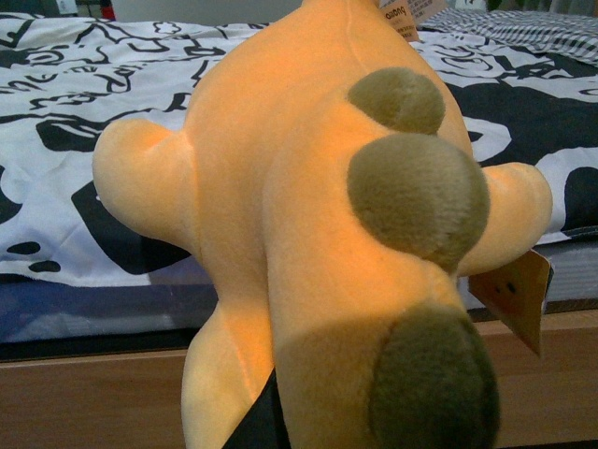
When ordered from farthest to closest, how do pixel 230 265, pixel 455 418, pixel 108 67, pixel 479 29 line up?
pixel 479 29
pixel 108 67
pixel 230 265
pixel 455 418

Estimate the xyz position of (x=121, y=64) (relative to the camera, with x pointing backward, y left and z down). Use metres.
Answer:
(-0.635, 0.306, -0.283)

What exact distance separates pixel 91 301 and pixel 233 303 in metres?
0.19

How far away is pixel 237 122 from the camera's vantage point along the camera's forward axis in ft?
0.34

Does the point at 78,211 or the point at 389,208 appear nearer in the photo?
the point at 389,208

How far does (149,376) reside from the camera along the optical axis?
69mm

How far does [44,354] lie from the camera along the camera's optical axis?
26.4 centimetres

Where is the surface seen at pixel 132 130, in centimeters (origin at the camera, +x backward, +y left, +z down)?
(-12.2, 5.5, -3.2)

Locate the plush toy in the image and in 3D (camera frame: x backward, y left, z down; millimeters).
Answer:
[308,216], at (-58, -2, -2)

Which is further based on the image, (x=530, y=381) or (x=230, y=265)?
(x=230, y=265)

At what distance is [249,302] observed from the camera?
10.0 centimetres

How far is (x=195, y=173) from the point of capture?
0.11m

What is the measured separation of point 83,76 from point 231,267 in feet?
1.74

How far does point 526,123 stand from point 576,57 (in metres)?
0.44

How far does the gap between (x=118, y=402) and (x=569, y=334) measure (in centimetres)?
34.0

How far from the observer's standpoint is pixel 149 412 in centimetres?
6.9

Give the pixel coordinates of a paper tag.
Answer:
[511,295]

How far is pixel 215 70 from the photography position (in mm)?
127

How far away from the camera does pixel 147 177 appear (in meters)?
0.11
